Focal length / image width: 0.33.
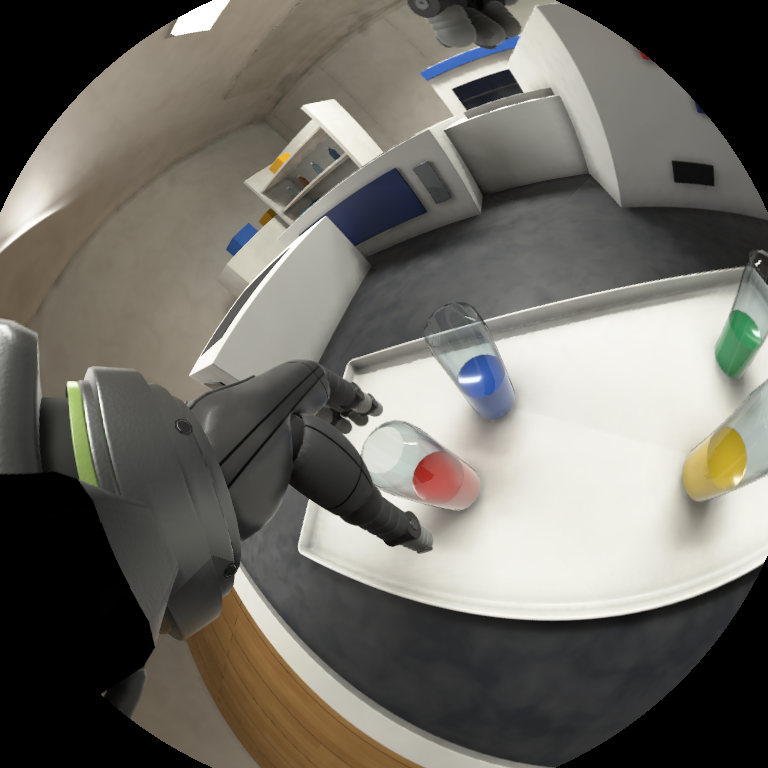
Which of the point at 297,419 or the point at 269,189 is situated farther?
the point at 269,189

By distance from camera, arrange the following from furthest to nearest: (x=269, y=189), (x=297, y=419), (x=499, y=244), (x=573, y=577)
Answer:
(x=269, y=189)
(x=499, y=244)
(x=573, y=577)
(x=297, y=419)

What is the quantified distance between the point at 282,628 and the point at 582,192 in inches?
34.45

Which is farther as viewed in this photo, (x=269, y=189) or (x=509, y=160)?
(x=269, y=189)

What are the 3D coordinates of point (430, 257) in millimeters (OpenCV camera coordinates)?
(92, -252, 456)

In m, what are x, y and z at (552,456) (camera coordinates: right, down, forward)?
(0.137, 0.059, 0.169)

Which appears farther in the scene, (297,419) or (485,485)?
(485,485)

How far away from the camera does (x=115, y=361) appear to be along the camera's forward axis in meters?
1.751

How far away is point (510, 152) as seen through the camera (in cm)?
34.8

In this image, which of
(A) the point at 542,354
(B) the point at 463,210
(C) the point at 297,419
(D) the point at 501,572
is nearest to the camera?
(C) the point at 297,419

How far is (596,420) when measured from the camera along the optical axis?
0.156m

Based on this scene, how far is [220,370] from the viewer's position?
0.356 metres

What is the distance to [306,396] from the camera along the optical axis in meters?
0.090

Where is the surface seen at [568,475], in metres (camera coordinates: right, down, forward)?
(0.144, 0.071, 0.152)

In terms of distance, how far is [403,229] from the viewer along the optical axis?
54.9 cm

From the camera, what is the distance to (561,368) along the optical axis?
0.198 metres

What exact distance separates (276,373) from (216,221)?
13.680 feet

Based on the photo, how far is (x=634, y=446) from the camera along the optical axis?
124mm

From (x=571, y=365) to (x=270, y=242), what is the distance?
3.100 metres

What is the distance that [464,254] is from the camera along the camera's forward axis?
0.393 metres

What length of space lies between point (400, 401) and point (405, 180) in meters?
0.474

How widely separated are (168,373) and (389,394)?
3309mm

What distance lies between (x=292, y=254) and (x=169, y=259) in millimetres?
3400
